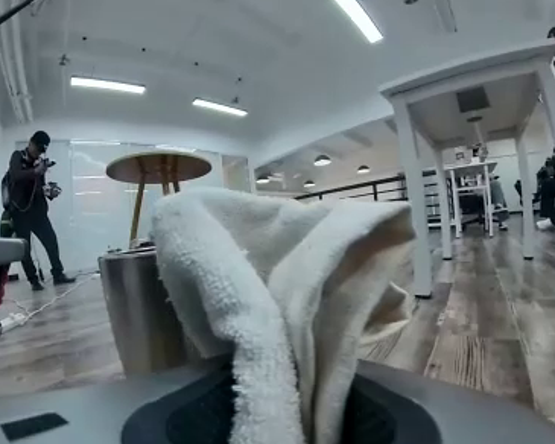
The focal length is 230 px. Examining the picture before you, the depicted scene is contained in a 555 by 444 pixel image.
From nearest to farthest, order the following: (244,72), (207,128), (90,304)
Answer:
1. (90,304)
2. (244,72)
3. (207,128)

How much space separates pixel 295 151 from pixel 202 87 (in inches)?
101.70

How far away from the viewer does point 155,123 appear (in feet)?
14.95

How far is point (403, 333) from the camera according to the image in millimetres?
491

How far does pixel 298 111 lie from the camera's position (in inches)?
206.57

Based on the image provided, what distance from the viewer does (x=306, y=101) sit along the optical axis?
16.599 ft

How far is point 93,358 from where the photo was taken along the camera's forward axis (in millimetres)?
482

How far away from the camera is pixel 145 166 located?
1.14 metres

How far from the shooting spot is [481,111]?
2.003 feet

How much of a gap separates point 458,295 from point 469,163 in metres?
2.00

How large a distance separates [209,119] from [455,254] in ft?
18.90

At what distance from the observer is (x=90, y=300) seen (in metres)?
1.13

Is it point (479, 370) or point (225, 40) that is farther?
point (225, 40)

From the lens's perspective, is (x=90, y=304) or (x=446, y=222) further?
(x=446, y=222)

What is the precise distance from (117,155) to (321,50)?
14.674 feet

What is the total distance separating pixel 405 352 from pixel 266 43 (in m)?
4.89

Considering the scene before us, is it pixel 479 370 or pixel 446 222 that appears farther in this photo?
pixel 446 222

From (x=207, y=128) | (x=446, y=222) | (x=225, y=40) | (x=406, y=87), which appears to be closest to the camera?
(x=406, y=87)

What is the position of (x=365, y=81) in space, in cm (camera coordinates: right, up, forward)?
(171.9, 281.4, 406.7)

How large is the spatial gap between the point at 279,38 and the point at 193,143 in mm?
2945

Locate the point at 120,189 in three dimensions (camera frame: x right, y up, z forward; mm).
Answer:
(-3100, 692, 4088)

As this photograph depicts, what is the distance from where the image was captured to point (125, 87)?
3112 millimetres

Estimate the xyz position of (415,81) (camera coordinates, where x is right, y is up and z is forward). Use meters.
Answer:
(0.449, 0.472, 0.635)
